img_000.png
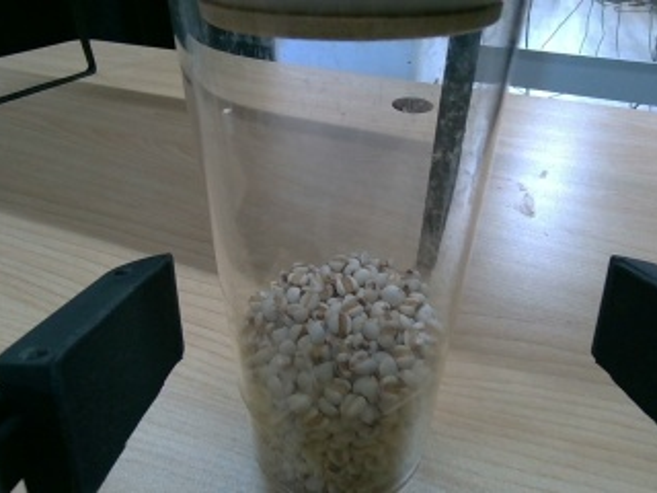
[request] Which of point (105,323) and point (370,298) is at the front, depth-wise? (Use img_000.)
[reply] Point (105,323)
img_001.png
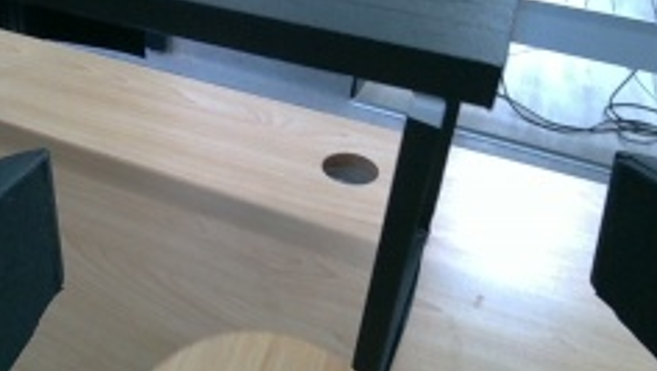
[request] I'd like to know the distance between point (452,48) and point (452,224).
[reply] 29.6 centimeters
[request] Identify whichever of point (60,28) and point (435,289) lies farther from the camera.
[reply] Point (60,28)
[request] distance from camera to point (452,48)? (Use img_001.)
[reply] 20.2 centimeters
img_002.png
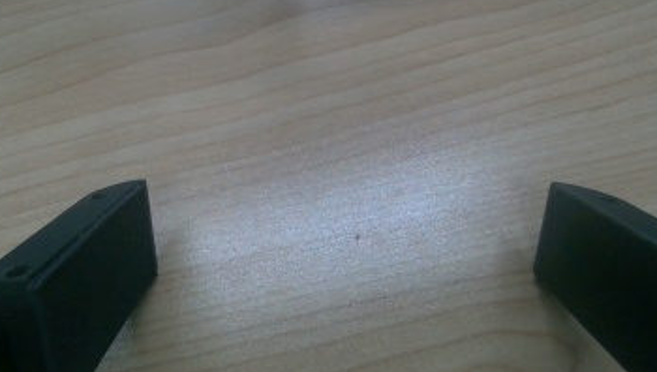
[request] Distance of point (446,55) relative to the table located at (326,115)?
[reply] 4.5 centimeters
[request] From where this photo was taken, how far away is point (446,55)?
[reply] 12.9 centimeters
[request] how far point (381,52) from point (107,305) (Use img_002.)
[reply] 10.3 centimeters
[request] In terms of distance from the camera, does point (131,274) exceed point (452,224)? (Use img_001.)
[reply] No
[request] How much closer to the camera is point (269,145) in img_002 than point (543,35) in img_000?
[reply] 178.3 centimeters
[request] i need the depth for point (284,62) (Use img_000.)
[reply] 6.7 centimeters
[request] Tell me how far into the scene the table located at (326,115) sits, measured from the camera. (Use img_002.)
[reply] 11.8 centimeters
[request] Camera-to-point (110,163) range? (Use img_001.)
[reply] 49.0 centimeters
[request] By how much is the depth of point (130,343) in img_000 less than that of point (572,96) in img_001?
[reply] 212.3 centimeters
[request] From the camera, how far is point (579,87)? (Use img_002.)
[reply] 12.7 centimeters
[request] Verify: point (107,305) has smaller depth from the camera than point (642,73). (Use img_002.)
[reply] Yes
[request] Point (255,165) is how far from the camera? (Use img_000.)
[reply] 8.0 centimeters
